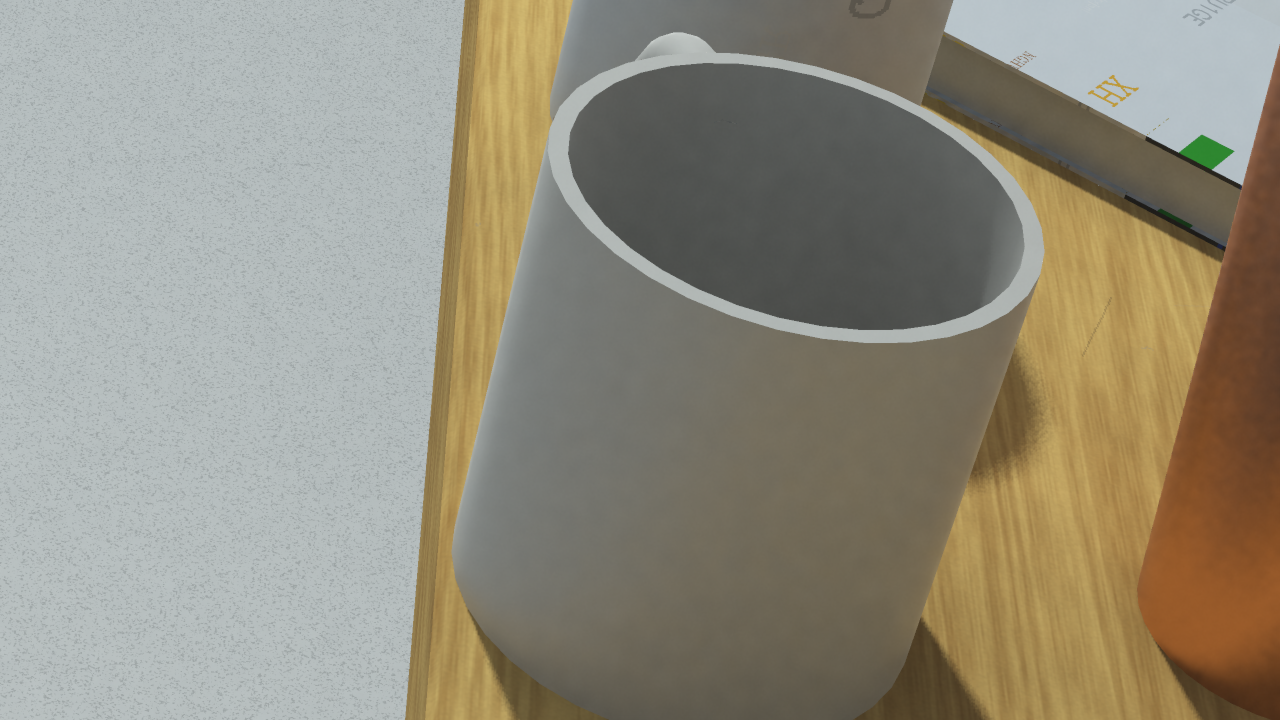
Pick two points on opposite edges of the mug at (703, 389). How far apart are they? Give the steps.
Real span ≈ 7.2 cm
Endpoints: (500, 338), (974, 459)
Apparent span = √((974 - 500)² + (459 - 338)²) = 489 px
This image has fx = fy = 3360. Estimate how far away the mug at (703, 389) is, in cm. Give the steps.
Depth = focal length × real span / apparent span = 3360 × 7.2 / 489 = 49.5 cm
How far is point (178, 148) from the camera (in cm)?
217.5
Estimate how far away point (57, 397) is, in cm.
193.8
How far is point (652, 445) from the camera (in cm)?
47.6
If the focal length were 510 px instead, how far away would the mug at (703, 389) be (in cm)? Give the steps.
Depth = focal length × real span / apparent span = 510 × 7.2 / 489 = 7.5 cm
